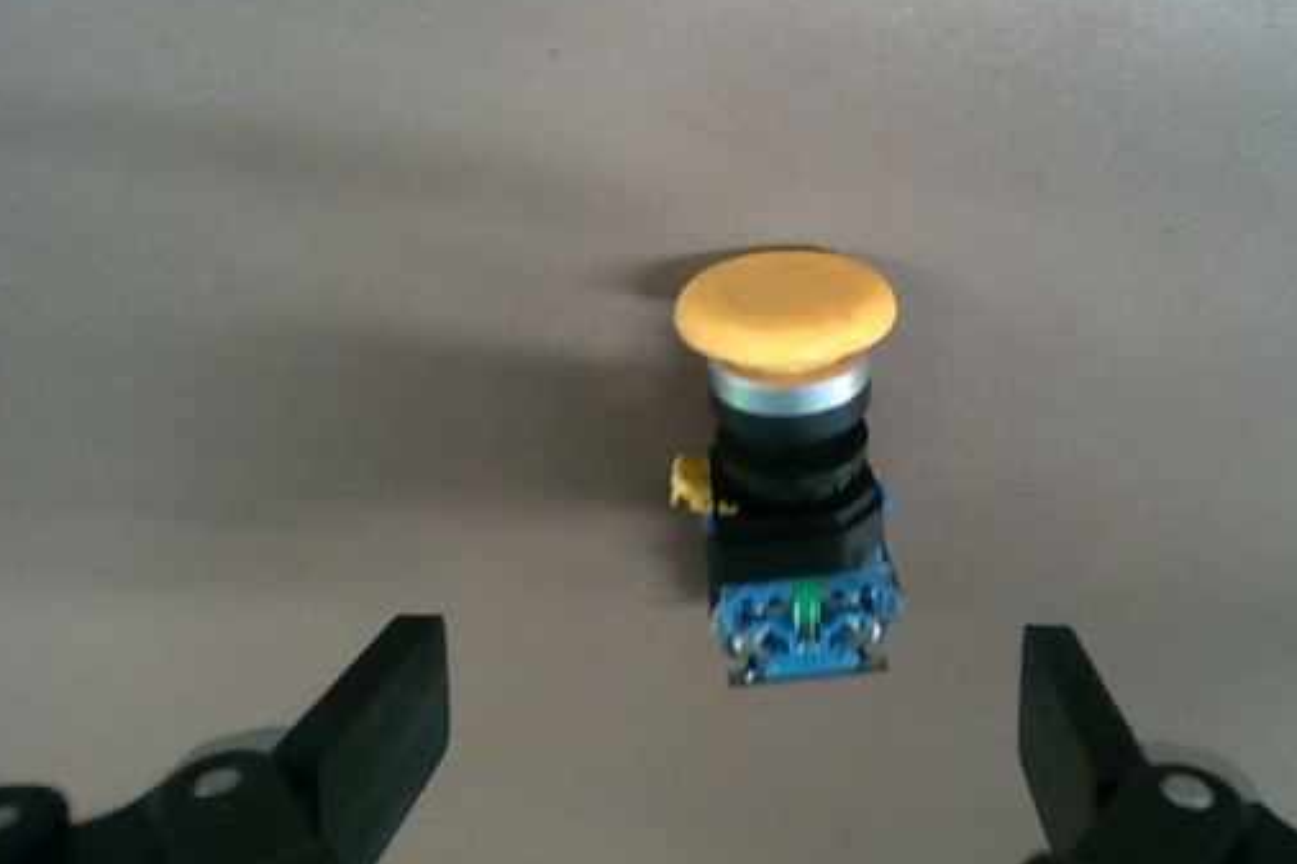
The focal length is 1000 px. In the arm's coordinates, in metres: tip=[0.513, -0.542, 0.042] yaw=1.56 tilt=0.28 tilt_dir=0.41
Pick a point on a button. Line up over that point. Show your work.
Button: at (785, 478)
Where the gripper would land: (728, 607)
Error right in the picture ≈ 0.011 m
Error up in the picture ≈ 0.026 m
Picture right, in the arm's axes = (cos(yaw), sin(yaw)) = (cos(1.56), sin(1.56)) = (0.011, 1.000)
Picture up, in the arm's axes = (-sin(yaw), cos(yaw)) = (-1.000, 0.011)
Move = error right × picture right + error up × picture up = 0.011 × (0.011, 1.000) + 0.026 × (-1.000, 0.011) = (-0.026, 0.011) m
New position = tip + move = (0.513, -0.542) + (-0.026, 0.011) = (0.487, -0.531) m
Length of the move = √((-0.026)² + 0.011²) = 0.028 m
Lined up to begin with (within 0.02 m)? 0.028 ≥ 0.02, so no
